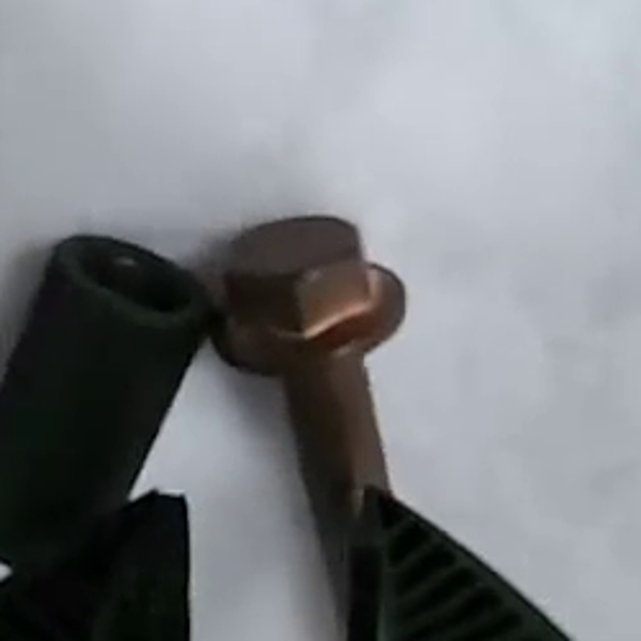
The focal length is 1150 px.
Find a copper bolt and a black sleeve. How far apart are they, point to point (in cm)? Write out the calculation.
Copper bolt: pixel (308, 303), depth ≈ 12.7 cm
Black sleeve: pixel (83, 393), depth ≈ 12.5 cm
Gap across the image ≈ 2.6 cm
Depth gap = 12.7 - 12.5 = 0.2 cm
Total distance = √(gap across the image² + depth gap²) = √(2.6² + 0.2²) = 2.6 cm
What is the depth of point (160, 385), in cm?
12.5
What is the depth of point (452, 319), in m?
0.136
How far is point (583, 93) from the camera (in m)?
0.125
